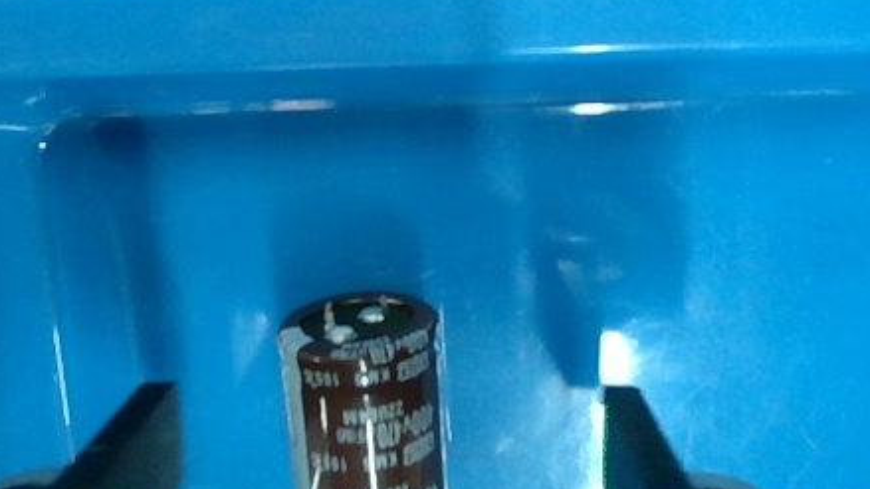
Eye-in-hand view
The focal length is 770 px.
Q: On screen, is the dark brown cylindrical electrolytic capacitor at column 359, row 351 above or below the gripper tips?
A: Above.
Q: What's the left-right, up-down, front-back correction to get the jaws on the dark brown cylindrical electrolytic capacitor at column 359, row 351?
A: Left: 3 millimetres; up: 29 millimetres; back: 28 millimetres.
